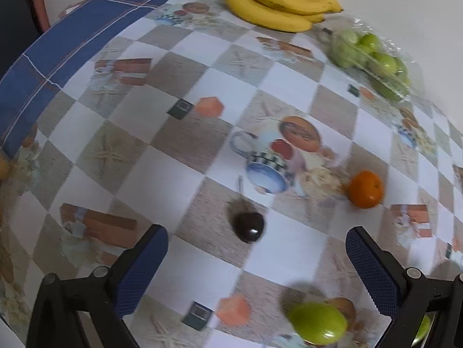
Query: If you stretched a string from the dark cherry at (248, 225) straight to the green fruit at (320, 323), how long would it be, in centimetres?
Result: 11 cm.
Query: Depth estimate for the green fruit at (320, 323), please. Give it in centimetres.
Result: 13 cm.
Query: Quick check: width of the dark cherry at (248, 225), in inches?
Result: 1 in.
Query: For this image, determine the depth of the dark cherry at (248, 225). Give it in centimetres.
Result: 17 cm.
